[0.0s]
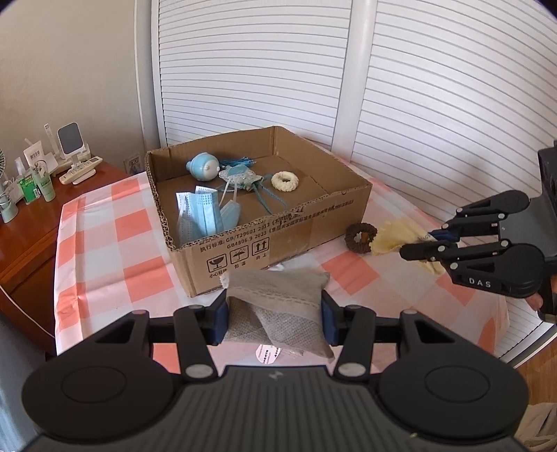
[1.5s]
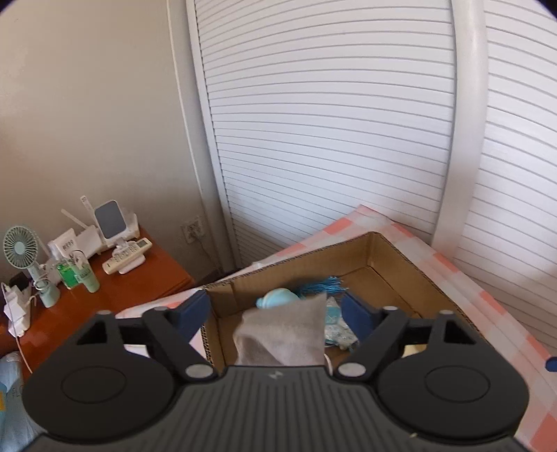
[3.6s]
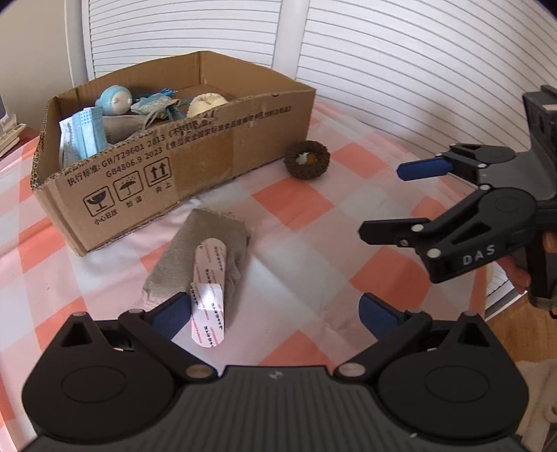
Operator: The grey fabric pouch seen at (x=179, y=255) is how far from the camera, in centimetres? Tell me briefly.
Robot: Approximately 17.0 cm.
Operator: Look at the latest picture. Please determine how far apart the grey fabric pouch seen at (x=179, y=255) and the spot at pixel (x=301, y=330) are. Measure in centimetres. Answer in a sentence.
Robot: They're about 9.6 cm apart.
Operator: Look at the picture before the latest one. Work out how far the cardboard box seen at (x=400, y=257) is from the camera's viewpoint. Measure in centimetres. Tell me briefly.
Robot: Roughly 30.6 cm from the viewpoint.
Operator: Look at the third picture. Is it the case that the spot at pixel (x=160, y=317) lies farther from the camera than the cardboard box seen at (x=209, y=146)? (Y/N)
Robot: N.
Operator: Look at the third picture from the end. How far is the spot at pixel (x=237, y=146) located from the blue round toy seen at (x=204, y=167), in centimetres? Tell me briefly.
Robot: 9.8 cm
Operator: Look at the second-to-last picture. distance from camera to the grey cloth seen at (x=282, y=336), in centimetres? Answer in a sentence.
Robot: It's roughly 12.9 cm from the lens.
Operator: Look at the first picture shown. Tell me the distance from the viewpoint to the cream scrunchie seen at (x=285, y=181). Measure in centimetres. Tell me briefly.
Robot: 41.3 cm from the camera.
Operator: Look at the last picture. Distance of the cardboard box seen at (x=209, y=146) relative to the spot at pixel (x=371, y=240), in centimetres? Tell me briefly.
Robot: Somewhere around 14.0 cm.
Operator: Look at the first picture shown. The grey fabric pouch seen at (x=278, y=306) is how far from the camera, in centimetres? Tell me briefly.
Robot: About 12.6 cm.
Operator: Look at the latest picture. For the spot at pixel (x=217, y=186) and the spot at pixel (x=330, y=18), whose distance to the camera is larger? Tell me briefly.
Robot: Probably the spot at pixel (x=330, y=18).
